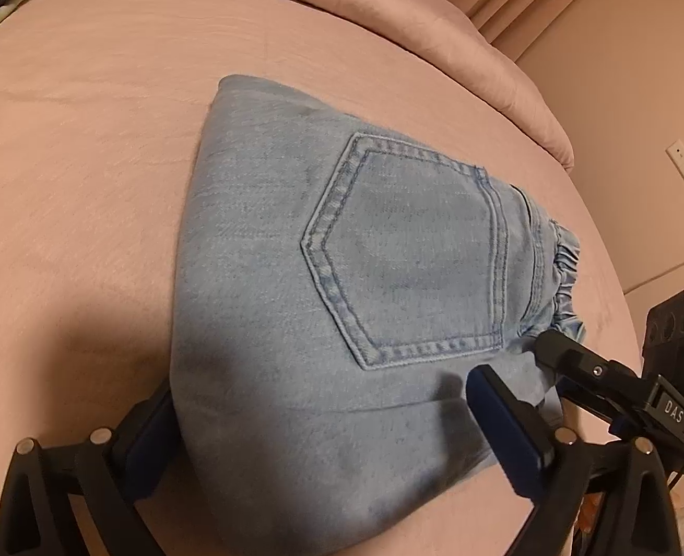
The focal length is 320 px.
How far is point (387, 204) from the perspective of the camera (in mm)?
125

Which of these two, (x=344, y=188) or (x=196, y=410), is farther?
(x=344, y=188)

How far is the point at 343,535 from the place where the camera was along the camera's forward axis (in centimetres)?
7.3

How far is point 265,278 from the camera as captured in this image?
10.4 cm

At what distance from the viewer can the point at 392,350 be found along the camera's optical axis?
0.12 m

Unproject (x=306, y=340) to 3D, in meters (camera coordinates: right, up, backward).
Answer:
(-0.012, -0.020, -0.102)

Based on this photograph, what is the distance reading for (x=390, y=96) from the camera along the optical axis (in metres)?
0.29

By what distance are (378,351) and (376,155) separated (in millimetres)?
77

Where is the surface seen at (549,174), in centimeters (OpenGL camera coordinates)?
(41.9, 20.9, -52.7)

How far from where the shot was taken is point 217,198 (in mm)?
105

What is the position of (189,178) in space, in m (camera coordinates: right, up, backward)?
(-0.068, 0.045, -0.127)

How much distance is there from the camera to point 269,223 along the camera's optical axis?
0.358ft

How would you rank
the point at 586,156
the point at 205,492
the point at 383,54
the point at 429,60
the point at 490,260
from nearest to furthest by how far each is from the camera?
the point at 205,492
the point at 490,260
the point at 383,54
the point at 429,60
the point at 586,156

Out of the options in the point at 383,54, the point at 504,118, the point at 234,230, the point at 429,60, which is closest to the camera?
the point at 234,230

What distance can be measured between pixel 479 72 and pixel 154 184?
1.924 feet

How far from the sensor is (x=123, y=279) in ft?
0.31

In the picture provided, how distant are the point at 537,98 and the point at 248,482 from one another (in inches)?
33.38

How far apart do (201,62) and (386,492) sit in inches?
10.26

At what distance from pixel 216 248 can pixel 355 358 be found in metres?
0.06

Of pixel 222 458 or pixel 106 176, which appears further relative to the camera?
pixel 106 176

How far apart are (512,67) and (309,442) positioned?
2.954 feet

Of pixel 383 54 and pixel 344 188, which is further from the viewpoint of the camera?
pixel 383 54

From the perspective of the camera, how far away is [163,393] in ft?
0.26
